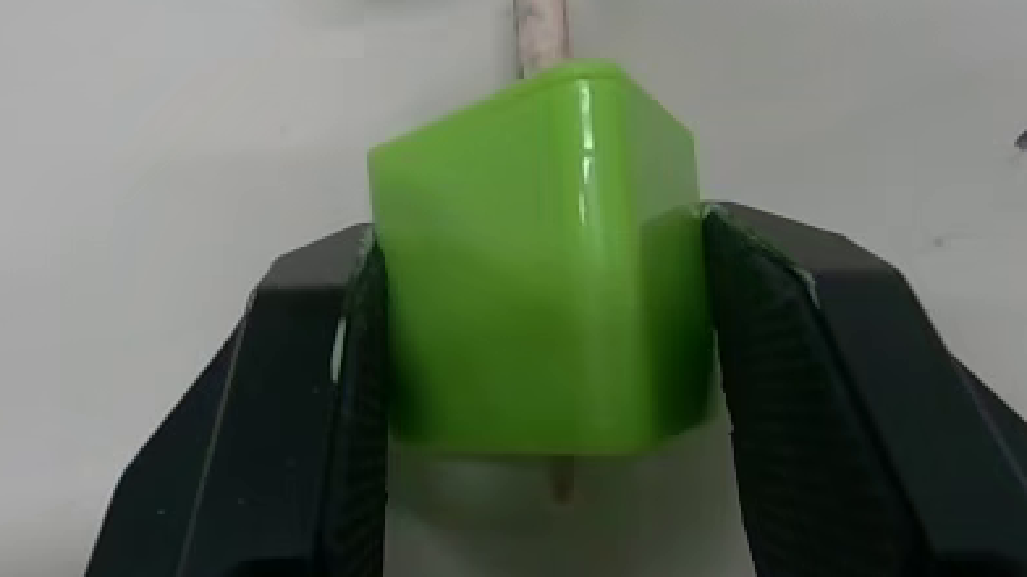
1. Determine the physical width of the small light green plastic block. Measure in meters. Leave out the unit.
0.028
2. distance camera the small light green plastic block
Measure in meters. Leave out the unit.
0.083
